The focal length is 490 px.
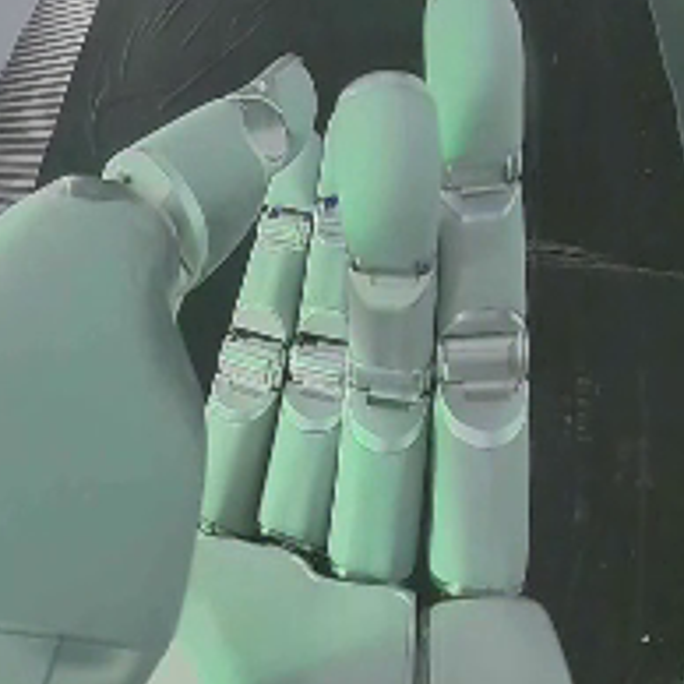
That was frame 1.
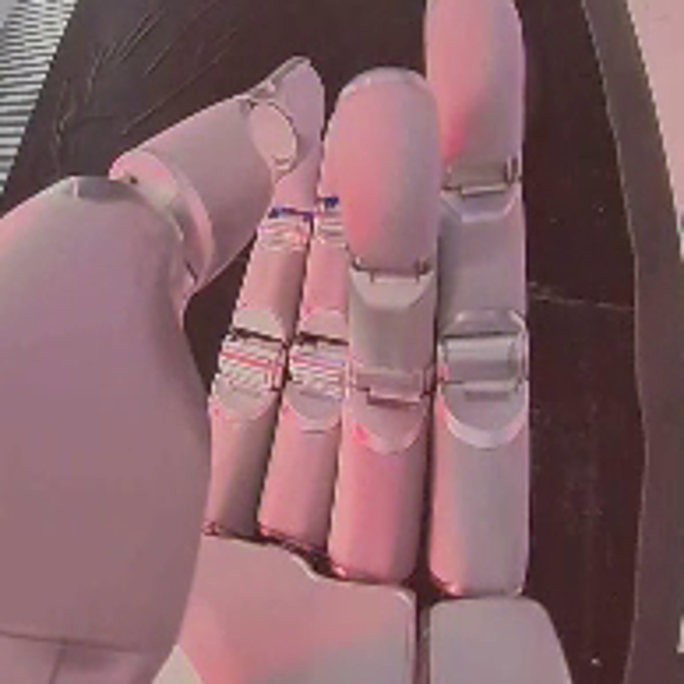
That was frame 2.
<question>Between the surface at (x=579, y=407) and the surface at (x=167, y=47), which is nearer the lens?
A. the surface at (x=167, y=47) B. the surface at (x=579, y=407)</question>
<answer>B. the surface at (x=579, y=407)</answer>
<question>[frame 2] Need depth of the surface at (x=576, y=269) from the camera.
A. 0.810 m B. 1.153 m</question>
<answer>A. 0.810 m</answer>
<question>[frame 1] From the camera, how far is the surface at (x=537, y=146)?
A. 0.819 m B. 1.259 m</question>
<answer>A. 0.819 m</answer>
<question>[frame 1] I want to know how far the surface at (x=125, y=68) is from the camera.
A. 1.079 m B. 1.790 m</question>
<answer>A. 1.079 m</answer>
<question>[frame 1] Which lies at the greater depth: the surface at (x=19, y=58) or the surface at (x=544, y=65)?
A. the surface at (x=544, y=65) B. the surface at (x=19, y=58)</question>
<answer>B. the surface at (x=19, y=58)</answer>
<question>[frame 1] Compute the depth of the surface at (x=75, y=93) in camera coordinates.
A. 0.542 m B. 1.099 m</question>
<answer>B. 1.099 m</answer>
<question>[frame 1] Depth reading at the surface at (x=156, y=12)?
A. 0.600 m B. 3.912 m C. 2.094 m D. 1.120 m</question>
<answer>D. 1.120 m</answer>
